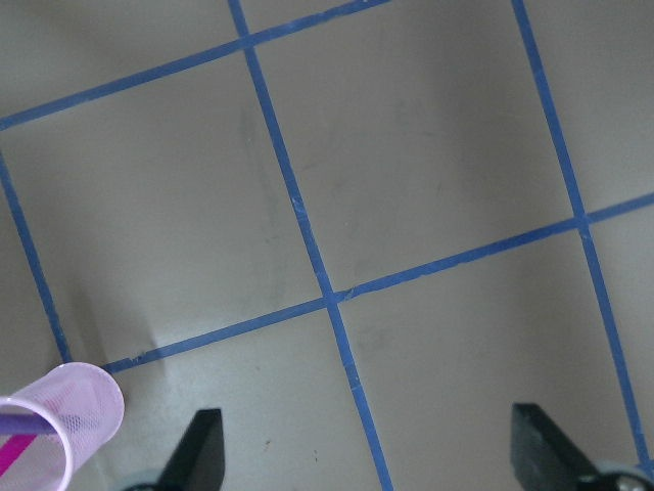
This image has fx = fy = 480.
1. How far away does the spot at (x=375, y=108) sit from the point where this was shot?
Roughly 42.1cm.
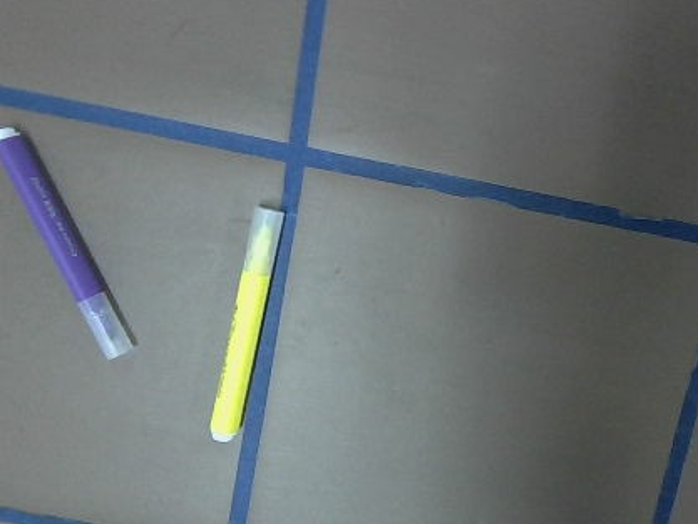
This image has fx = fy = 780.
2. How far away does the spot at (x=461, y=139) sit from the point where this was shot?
Roughly 41.2cm.
